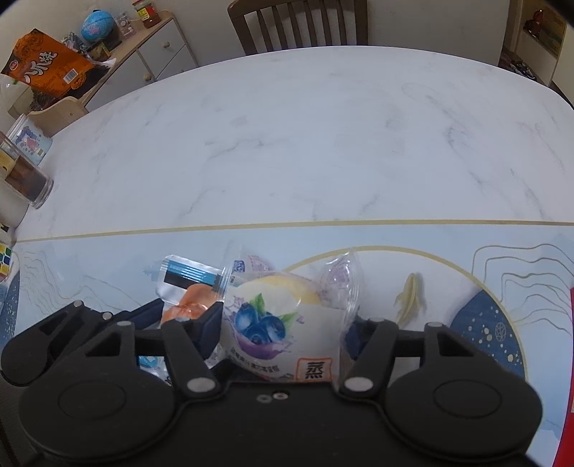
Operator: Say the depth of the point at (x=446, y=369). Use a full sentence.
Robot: The depth at the point at (x=446, y=369) is 2.0 in.
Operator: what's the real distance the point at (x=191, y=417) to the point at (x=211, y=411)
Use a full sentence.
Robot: As the crow flies, the point at (x=191, y=417) to the point at (x=211, y=411) is 0.2 in.
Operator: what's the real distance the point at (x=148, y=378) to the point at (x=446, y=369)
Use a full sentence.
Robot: Measured in 3D, the distance from the point at (x=148, y=378) to the point at (x=446, y=369) is 3.7 in.
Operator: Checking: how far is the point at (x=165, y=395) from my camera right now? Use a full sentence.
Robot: The estimated depth of the point at (x=165, y=395) from the camera is 1.8 in.
